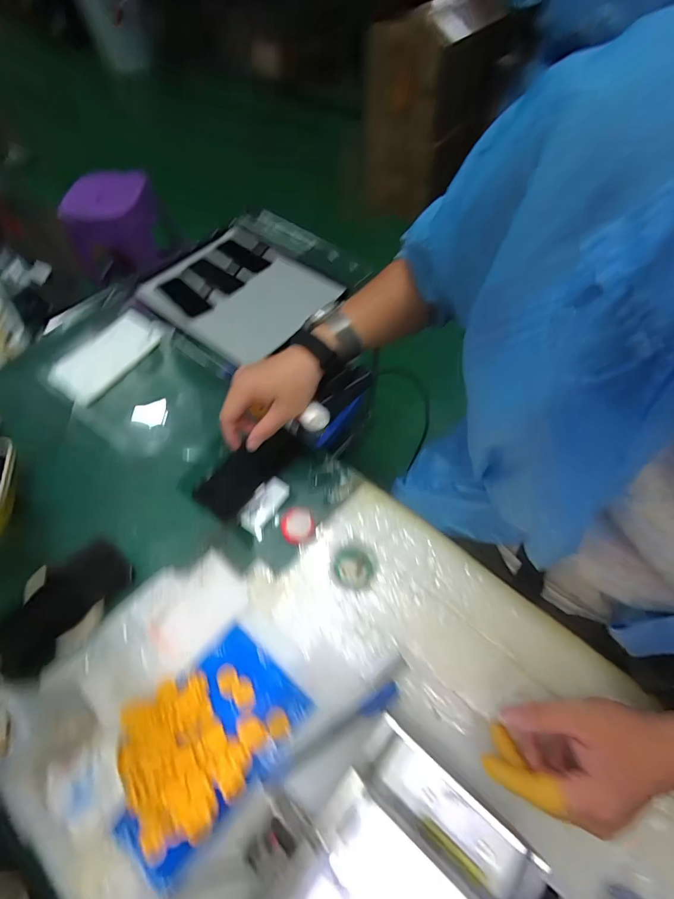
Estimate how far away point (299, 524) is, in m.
0.451
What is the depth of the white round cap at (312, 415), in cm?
43.9
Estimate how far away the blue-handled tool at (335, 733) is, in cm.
34.8
